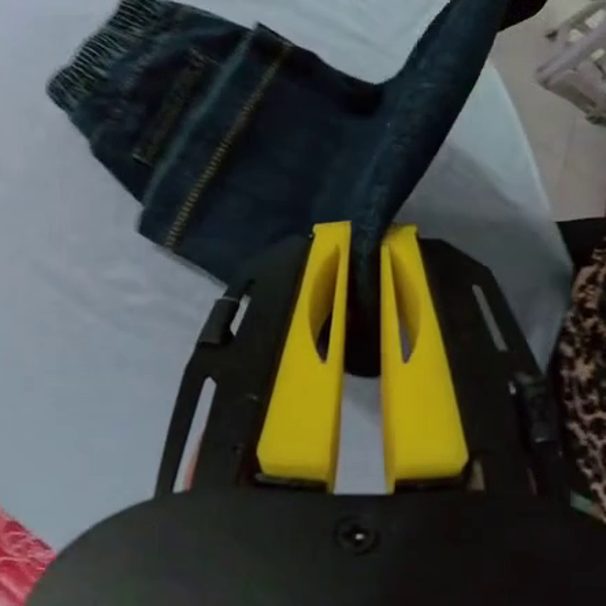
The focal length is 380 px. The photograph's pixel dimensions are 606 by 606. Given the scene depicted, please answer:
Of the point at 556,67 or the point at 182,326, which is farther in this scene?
the point at 556,67

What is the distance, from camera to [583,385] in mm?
336

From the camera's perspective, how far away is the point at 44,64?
330 mm

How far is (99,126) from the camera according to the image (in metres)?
0.317

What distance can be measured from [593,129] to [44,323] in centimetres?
208.7

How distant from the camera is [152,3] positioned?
33.5 centimetres

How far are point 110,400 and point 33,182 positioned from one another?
0.223 meters

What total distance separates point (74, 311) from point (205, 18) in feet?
1.063

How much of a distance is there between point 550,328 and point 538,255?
3.41 inches

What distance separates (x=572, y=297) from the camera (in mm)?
384

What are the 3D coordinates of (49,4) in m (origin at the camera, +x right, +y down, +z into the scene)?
(-0.332, -0.341, 0.329)

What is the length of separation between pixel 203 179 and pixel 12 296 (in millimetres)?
225

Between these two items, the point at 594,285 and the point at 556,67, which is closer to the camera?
the point at 594,285

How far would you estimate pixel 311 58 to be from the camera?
34.1cm

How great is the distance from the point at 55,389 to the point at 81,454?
65mm

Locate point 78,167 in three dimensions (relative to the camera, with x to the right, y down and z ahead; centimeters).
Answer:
(-22.6, -12.3, 33.5)

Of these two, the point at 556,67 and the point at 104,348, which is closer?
the point at 104,348

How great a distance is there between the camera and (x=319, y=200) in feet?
1.117

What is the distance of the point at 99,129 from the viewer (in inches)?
12.50

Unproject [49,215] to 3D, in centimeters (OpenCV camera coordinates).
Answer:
(-25.0, -7.4, 33.2)

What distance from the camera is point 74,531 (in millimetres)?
327
